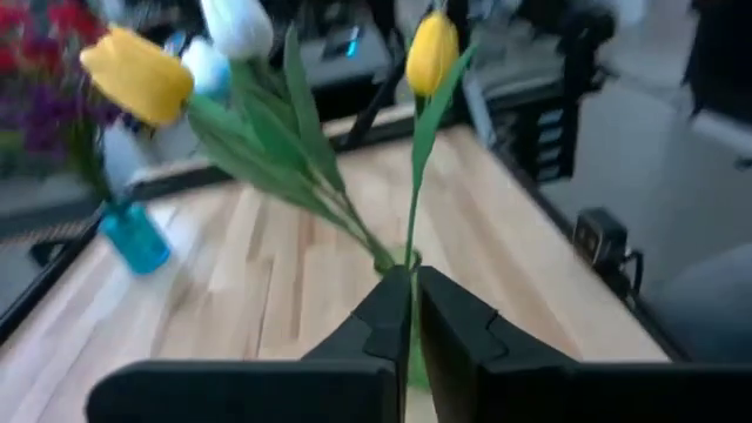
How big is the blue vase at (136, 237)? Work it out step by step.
Real size ≈ 11.1 cm
Opposite edges: (109, 204), (159, 266)
Size in the image = √((159 - 109)² + (266 - 204)²) = 80 px
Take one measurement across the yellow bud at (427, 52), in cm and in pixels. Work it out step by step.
Real size ≈ 2.8 cm
Opposite edges: (412, 46), (453, 62)
Size in the image = √((453 - 412)² + (62 - 46)²) = 44 px
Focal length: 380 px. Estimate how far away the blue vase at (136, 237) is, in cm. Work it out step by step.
Depth = focal length × real size / size in the image = 380 × 11.1 / 80 = 52.7 cm
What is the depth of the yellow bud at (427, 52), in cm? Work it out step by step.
Depth = focal length × real size / size in the image = 380 × 2.8 / 44 = 24.2 cm
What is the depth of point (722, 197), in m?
1.74
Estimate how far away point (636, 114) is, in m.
2.54
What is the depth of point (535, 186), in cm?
54.6
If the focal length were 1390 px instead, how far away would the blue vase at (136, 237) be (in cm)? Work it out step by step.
Depth = focal length × real size / size in the image = 1390 × 11.1 / 80 = 192.9 cm
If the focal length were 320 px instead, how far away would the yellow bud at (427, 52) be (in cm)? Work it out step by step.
Depth = focal length × real size / size in the image = 320 × 2.8 / 44 = 20.4 cm
